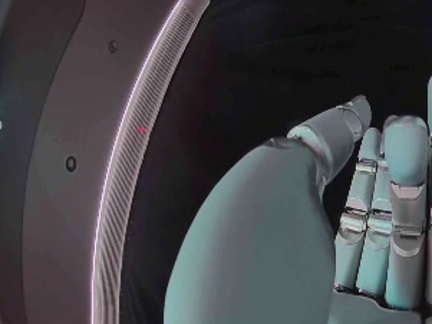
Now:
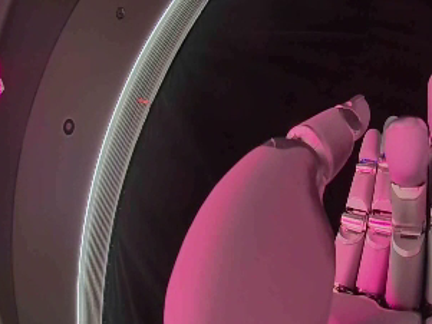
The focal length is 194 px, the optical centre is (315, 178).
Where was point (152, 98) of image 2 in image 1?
[151, 125]
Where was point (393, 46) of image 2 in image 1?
[384, 36]
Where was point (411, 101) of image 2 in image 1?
[407, 86]
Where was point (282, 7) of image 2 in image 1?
[270, 18]
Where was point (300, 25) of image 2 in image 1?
[290, 31]
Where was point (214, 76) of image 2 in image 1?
[210, 95]
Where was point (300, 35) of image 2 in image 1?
[291, 41]
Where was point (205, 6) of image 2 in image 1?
[196, 29]
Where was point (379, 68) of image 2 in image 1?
[372, 59]
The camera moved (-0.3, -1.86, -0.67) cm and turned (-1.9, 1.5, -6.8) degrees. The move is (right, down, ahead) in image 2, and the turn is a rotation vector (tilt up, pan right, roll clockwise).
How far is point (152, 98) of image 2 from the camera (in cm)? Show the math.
In image 1: (151, 125)
Lens distortion: too large to triangulate
Estimated depth ≈ 105.7 cm
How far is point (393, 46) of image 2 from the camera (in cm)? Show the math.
In image 1: (384, 36)
Lens distortion: too large to triangulate
Estimated depth ≈ 63.2 cm
